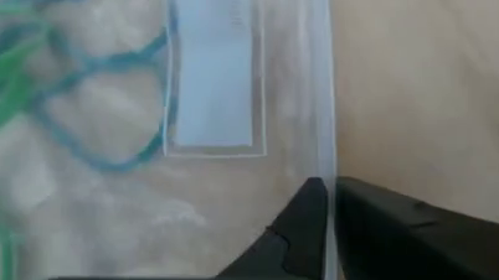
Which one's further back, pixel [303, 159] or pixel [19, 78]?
pixel [19, 78]

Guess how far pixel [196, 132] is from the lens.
5 in

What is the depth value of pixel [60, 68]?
5 in

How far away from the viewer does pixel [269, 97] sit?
5 in

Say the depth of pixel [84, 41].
5 in

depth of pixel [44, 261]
5 in

